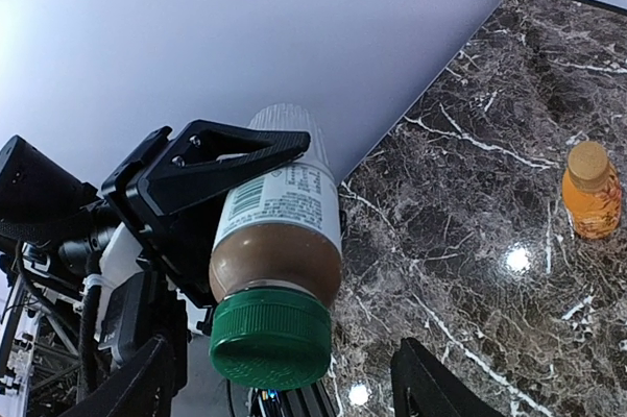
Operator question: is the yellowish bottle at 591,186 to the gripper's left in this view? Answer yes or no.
no
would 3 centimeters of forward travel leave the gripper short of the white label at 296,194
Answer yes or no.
yes
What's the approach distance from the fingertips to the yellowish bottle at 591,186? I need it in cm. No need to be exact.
approximately 14 centimeters
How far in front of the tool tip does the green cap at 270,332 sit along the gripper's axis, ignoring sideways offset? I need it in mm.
approximately 5 millimeters
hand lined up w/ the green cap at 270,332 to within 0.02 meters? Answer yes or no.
yes
